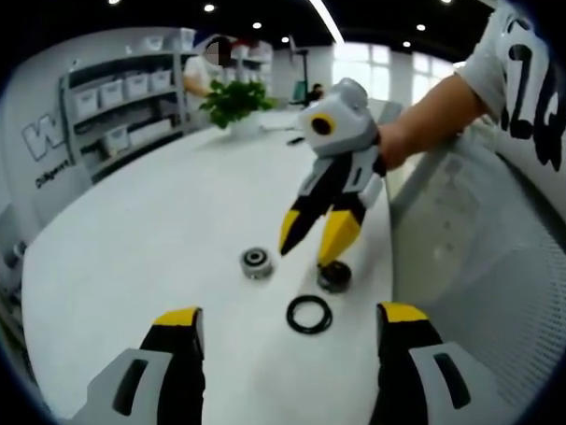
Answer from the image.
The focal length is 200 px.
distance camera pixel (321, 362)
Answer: 14.7cm
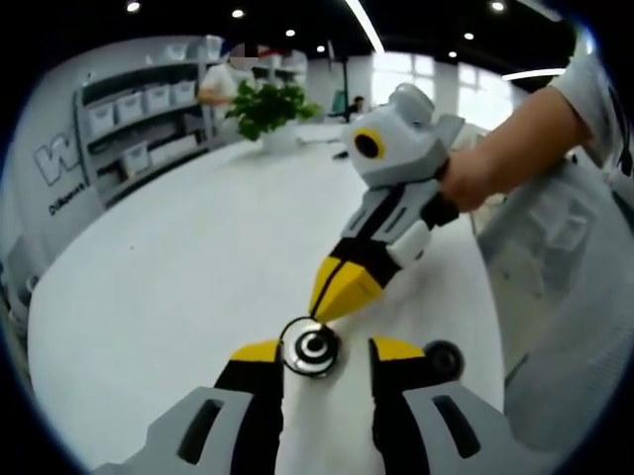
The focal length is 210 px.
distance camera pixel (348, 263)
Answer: 14.7cm
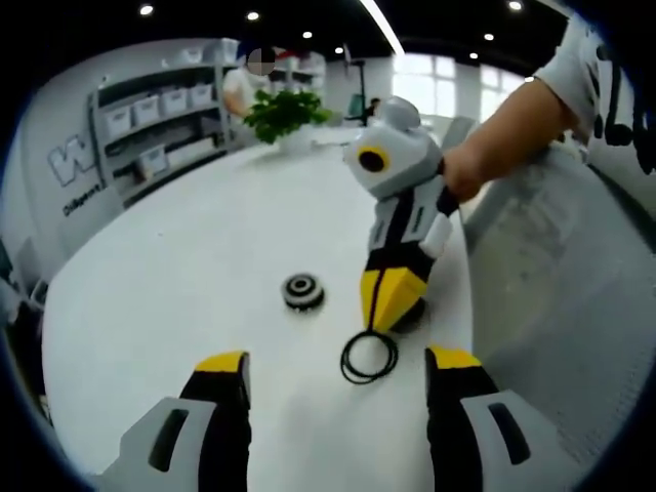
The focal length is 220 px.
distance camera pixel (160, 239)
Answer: 36.3cm
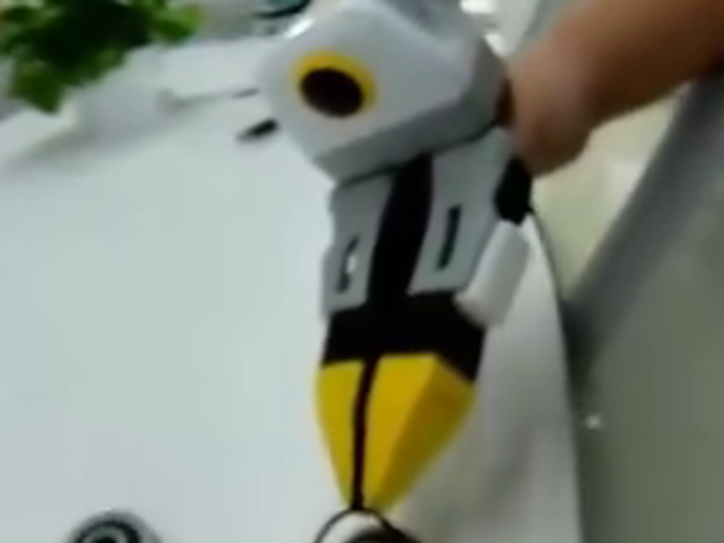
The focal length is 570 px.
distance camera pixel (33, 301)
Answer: 38.9cm
